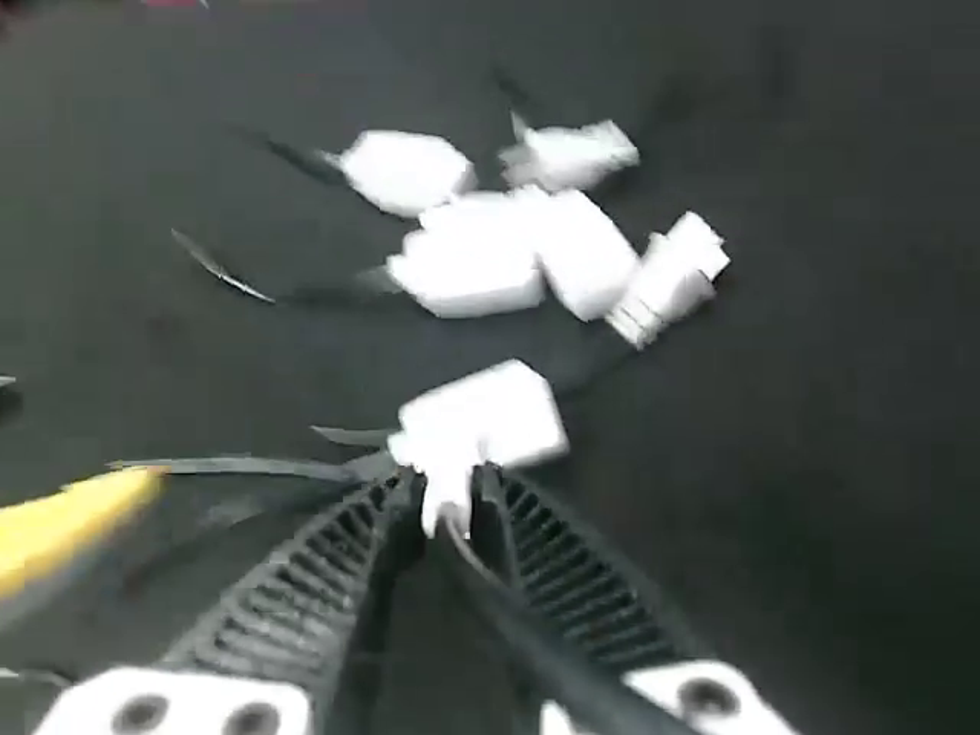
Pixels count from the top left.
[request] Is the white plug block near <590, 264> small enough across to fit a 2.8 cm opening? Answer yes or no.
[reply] No
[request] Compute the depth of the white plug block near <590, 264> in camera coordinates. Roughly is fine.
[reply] 26 cm
